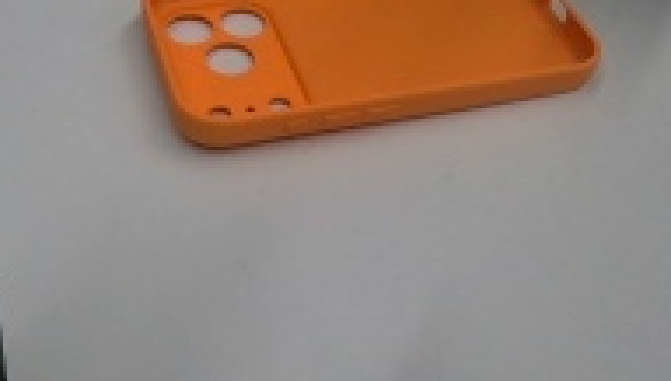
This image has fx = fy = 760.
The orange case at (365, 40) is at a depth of 11.0 inches.
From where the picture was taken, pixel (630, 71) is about 11.3 inches away.
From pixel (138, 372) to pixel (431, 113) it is 5.2 inches.
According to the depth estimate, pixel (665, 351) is 8.3 inches from the camera.
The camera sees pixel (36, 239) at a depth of 8.4 inches.
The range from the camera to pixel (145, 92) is 10.0 inches.
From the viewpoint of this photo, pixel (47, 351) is 7.5 inches away.
